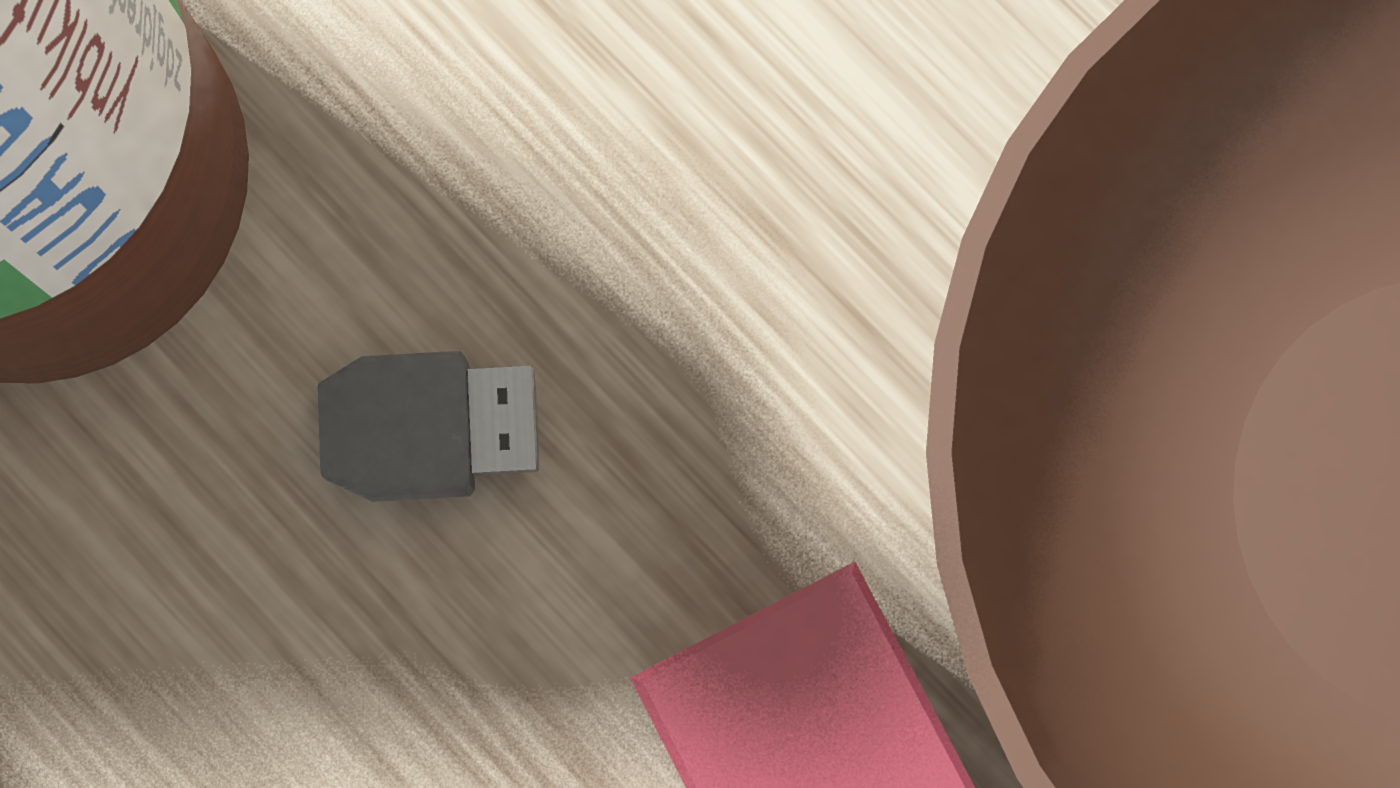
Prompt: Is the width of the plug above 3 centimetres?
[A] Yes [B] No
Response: [B]

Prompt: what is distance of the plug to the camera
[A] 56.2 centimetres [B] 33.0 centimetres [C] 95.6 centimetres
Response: [B]

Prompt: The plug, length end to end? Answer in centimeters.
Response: 2.9 centimetres.

